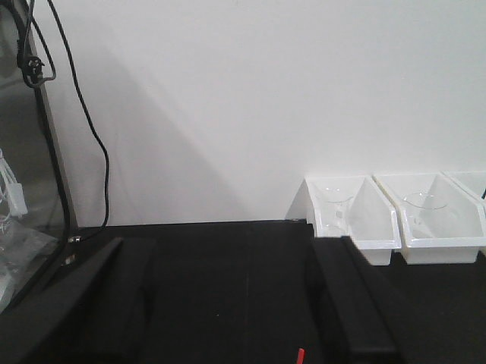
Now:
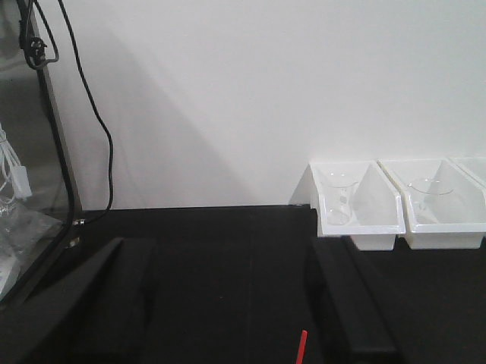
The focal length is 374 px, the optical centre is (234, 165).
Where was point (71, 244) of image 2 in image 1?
[67, 262]
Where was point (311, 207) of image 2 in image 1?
[307, 222]
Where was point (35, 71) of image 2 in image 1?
[32, 89]
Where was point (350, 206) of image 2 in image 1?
[346, 221]
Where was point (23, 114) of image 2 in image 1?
[20, 132]
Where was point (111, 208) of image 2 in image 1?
[107, 224]
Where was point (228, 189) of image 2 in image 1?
[224, 204]
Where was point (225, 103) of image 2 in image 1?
[221, 119]
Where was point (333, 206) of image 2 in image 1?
[329, 221]
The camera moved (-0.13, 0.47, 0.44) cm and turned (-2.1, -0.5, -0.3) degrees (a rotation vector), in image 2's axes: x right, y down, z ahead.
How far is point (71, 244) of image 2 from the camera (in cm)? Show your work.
Match in image 1: (67, 262)
Lens distortion: small
Corrected for the turn = (67, 262) rotated by (2.1, 0.5, 0.3) degrees = (72, 246)
Disparity in y = 246 - 244 = 2 px, too small to triangulate
Estimated depth: about 83.4 cm
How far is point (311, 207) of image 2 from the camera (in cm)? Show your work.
Match in image 1: (307, 222)
Lens distortion: small
Corrected for the turn = (307, 222) rotated by (2.1, 0.5, 0.3) degrees = (310, 209)
Disparity in y = 209 - 207 = 2 px, too small to triangulate
Estimated depth: about 93.4 cm
